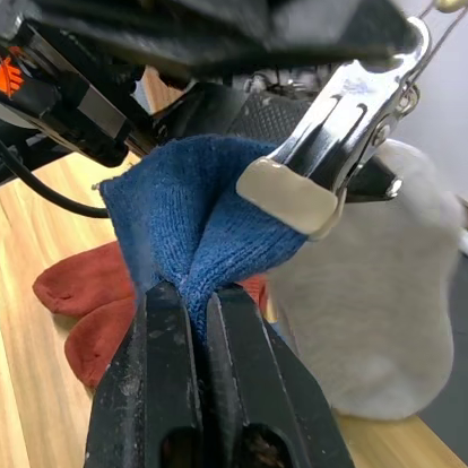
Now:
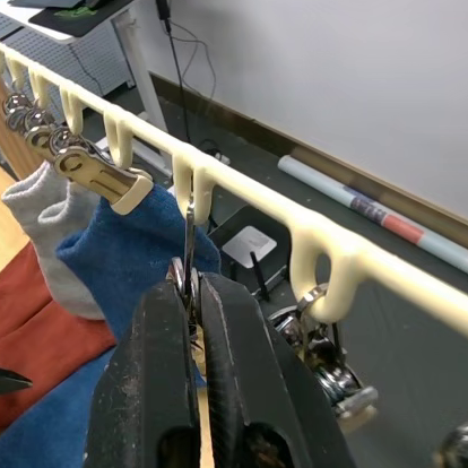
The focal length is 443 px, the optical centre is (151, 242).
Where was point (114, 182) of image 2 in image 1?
moved
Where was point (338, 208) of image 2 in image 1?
[460, 258]
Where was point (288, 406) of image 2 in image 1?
on the gripper
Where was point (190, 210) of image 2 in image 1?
moved
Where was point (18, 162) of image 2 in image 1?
hidden
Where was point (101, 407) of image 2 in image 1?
on the gripper
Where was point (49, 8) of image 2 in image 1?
out of view
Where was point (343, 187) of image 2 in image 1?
out of view
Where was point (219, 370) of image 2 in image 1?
on the gripper
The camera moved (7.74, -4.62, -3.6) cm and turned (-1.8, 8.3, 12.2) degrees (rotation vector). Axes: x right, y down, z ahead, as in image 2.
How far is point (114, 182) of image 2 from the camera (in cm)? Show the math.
Same point in image 1: it moved, so can't triangulate
Estimated depth ≈ 18.5 cm
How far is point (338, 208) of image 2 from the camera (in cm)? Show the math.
Same point in image 1: (460, 258)
Lens distortion: too large to triangulate
Estimated depth ≈ 122.1 cm
